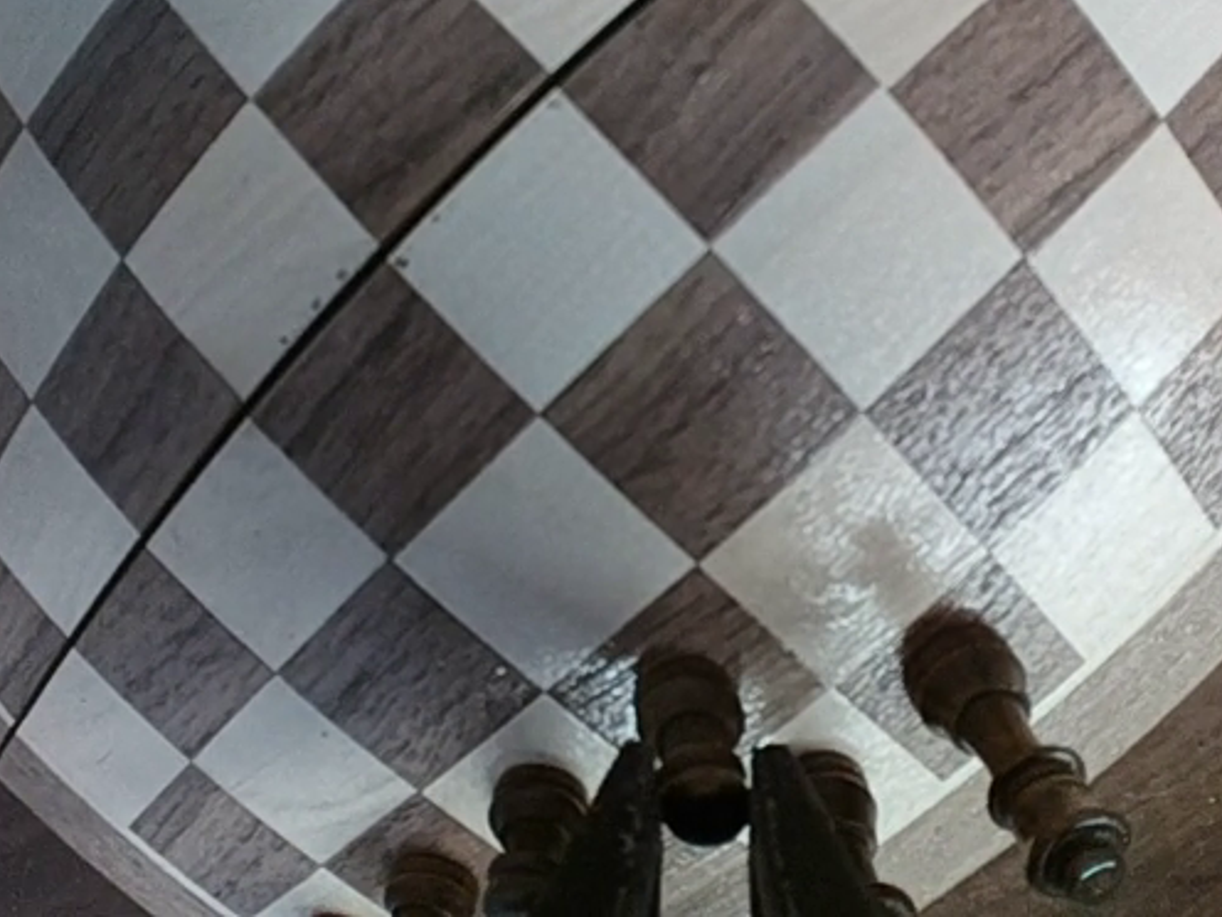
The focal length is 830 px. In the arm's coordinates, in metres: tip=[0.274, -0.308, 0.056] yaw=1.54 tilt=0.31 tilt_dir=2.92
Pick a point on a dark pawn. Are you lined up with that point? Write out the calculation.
Dark pawn: pixel (693, 730)
Going straight down, the gripper lands at: (708, 780)
Error right in the picture: about -0.002 m
Error up in the picture: about 0.003 m
Picture right, in the arm's axes = (cos(yaw), sin(yaw)) = (cos(1.54), sin(1.54)) = (0.031, 1.000)
Picture up, in the arm's axes = (-sin(yaw), cos(yaw)) = (-1.000, 0.031)
Move = error right * picture right + error up * picture up = -0.002 * (0.031, 1.000) + 0.003 * (-1.000, 0.031) = (-0.003, -0.002) m
Goal = tip + move = (0.274, -0.308) + (-0.003, -0.002) = (0.271, -0.310) m
Distance to move = sqrt((-0.003)^2 + (-0.002)^2) = 0.004 m
Lined up (within 0.02 m)? 0.004 < 0.02, so yes
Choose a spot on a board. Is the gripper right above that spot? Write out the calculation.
Board: pixel (629, 228)
Going straight down, the gripper lands at: (708, 780)
Error right in the picture: about -0.010 m
Error up in the picture: about 0.067 m
Picture right, in the arm's axes = (cos(yaw), sin(yaw)) = (cos(1.54), sin(1.54)) = (0.031, 1.000)
Picture up, in the arm's axes = (-sin(yaw), cos(yaw)) = (-1.000, 0.031)
Move = error right * picture right + error up * picture up = -0.010 * (0.031, 1.000) + 0.067 * (-1.000, 0.031) = (-0.067, -0.008) m
Goal = tip + move = (0.274, -0.308) + (-0.067, -0.008) = (0.207, -0.316) m
Distance to move = sqrt((-0.067)^2 + (-0.008)^2) = 0.067 m
Lined up (within 0.02 m)? 0.067 >= 0.02, so no
